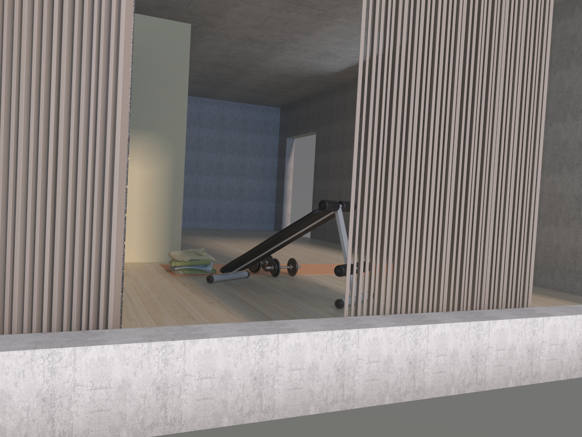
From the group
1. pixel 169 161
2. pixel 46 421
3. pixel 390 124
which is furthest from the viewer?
pixel 169 161

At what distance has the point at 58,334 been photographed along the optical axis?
5.38ft

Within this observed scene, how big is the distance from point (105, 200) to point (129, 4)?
26.9 inches

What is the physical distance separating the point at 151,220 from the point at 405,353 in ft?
12.4

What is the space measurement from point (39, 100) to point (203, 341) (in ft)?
3.15

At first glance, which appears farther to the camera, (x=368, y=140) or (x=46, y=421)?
(x=368, y=140)

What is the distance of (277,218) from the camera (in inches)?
447

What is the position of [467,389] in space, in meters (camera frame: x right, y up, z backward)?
(0.76, -0.74, -2.17)

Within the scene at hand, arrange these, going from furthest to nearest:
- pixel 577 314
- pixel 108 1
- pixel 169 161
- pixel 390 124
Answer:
1. pixel 169 161
2. pixel 577 314
3. pixel 390 124
4. pixel 108 1

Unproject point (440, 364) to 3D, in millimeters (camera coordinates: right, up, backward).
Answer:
(623, -609, -2104)

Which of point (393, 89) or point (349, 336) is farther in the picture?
point (393, 89)

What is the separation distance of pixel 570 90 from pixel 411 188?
3.47 m

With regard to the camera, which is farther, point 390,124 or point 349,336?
point 390,124

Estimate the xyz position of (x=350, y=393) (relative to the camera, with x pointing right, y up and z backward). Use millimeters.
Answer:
(230, -671, -1935)

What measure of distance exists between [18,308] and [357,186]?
6.94 metres

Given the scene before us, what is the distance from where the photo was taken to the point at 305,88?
923 centimetres

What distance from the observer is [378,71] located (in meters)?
2.14

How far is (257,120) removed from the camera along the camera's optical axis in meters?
11.2

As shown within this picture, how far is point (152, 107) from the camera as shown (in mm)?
5186

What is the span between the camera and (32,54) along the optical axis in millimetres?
1639

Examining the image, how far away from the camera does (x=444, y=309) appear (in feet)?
7.76

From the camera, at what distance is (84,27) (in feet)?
5.50

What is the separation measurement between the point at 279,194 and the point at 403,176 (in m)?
9.05
